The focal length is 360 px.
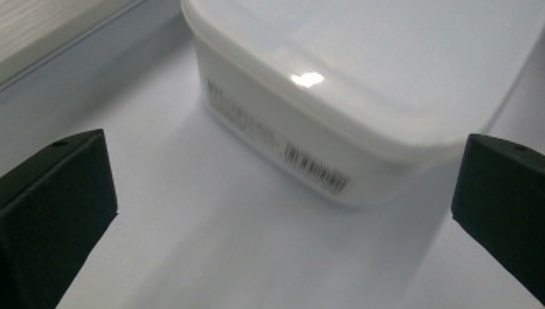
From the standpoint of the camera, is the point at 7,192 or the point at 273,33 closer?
the point at 7,192

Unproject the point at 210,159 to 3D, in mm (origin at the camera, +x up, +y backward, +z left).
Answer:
(-2, -162, 28)

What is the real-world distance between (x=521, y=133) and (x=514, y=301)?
8.9cm

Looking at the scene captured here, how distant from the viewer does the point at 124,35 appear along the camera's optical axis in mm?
191

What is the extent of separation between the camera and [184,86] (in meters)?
0.180

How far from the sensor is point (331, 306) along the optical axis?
138 mm

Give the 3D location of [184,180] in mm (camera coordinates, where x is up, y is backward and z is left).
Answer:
(-12, -155, 39)

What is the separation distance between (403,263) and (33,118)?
17.6 cm

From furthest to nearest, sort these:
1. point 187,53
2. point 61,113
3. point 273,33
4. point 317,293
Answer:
point 187,53, point 61,113, point 317,293, point 273,33

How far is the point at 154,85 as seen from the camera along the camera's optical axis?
17.8 cm

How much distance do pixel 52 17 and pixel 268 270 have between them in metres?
0.158

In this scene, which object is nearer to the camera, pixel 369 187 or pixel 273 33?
pixel 273 33

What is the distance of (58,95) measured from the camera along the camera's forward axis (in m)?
0.168

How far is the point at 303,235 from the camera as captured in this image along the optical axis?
0.150 m

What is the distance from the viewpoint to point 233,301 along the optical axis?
5.28 inches

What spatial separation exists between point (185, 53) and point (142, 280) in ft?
0.380

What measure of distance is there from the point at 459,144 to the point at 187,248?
10.3cm

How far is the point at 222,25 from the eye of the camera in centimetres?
11.6

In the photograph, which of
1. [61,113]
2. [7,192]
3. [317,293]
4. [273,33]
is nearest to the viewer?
[7,192]

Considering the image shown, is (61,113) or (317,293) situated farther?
(61,113)

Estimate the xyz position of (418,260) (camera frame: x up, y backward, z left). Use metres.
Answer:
(-0.044, -0.151, -0.061)

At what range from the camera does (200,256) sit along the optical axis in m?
0.141

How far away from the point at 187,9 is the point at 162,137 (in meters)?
0.064
